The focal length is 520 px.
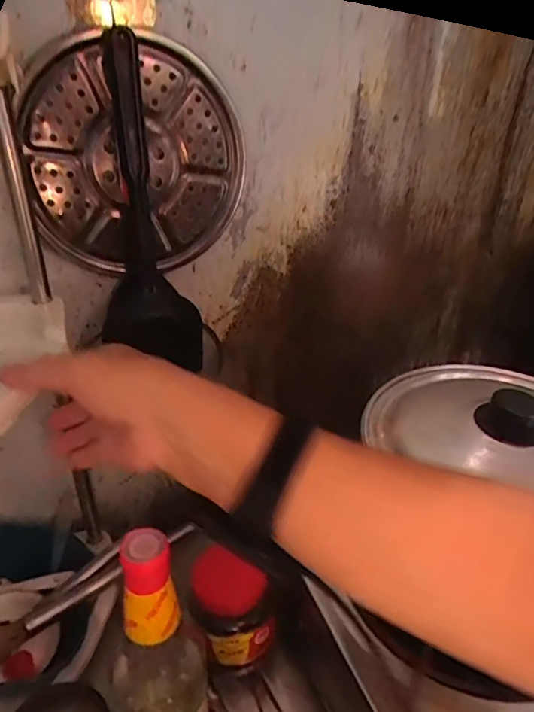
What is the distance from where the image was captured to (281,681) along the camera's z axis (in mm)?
518

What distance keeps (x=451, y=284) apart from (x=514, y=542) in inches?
19.50

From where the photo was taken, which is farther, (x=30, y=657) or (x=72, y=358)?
(x=30, y=657)

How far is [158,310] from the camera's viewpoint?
0.459 m

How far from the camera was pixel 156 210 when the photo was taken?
1.516 feet

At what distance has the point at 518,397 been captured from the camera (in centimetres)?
40.3

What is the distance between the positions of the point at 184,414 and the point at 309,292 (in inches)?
13.72

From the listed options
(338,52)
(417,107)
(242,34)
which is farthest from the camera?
(417,107)

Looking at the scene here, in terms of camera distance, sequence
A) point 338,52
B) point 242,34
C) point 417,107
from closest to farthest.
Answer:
point 242,34
point 338,52
point 417,107

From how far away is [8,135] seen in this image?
14.62 inches

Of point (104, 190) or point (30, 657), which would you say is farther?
point (30, 657)

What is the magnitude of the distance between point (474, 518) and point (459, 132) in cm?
44.2

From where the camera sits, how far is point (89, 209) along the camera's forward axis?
1.447 feet

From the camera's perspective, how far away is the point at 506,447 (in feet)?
1.282

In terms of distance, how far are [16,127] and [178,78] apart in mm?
129

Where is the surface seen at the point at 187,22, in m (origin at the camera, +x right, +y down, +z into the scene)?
(-0.063, -0.263, 0.408)

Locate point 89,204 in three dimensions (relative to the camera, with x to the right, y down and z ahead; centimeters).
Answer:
(-15.0, -12.8, 43.8)

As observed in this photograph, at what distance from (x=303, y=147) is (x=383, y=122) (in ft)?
0.303

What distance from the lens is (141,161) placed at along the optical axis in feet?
1.325

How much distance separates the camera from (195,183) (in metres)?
0.464

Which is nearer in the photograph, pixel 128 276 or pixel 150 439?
pixel 150 439

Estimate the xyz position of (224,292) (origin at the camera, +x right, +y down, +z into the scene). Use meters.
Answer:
(-0.045, -0.068, 0.552)

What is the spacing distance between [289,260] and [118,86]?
9.77 inches
